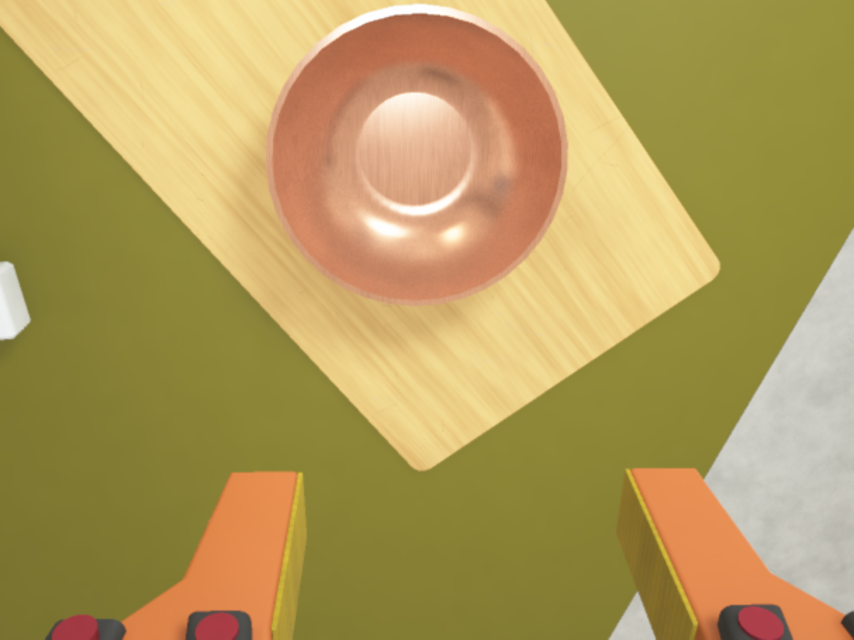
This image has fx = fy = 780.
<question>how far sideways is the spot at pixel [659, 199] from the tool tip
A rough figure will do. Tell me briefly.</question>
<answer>Close to 127 mm right.</answer>
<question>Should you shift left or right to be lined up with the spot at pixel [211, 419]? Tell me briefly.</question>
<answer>The answer is left.</answer>
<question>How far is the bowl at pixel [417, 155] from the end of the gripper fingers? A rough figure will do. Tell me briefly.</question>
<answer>290 mm in a straight line.</answer>
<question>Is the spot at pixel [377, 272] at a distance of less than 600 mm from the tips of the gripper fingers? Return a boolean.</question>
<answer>True</answer>
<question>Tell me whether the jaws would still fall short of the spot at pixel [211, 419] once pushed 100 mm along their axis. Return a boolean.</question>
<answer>True</answer>
